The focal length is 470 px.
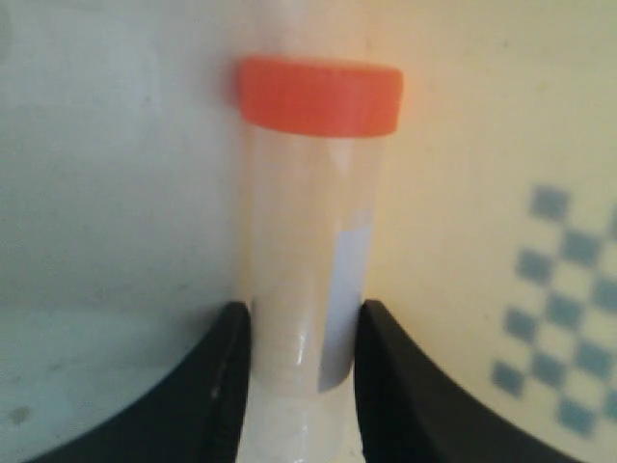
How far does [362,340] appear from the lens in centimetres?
10.5

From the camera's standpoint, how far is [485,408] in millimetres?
72

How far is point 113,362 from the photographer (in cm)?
10.2

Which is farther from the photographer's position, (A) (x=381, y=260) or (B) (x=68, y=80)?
(A) (x=381, y=260)

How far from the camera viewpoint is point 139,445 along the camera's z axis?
6.2 centimetres

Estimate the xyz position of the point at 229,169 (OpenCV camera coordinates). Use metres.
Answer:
(-0.017, -0.009, 0.104)

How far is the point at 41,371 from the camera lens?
9.4 centimetres

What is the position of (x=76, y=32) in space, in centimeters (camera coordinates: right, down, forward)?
(-3.8, -2.9, 7.9)

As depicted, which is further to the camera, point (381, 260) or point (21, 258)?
point (381, 260)

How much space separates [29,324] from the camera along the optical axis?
0.09 m

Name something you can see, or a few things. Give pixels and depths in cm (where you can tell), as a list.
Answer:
- orange cap (321, 98): 8.8 cm
- dotted diamond (554, 309)

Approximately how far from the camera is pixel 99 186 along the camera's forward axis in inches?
3.49

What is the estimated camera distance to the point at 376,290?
12.5 cm

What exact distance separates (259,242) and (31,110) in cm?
5.3

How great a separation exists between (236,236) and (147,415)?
46mm

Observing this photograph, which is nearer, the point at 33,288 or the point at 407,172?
the point at 33,288
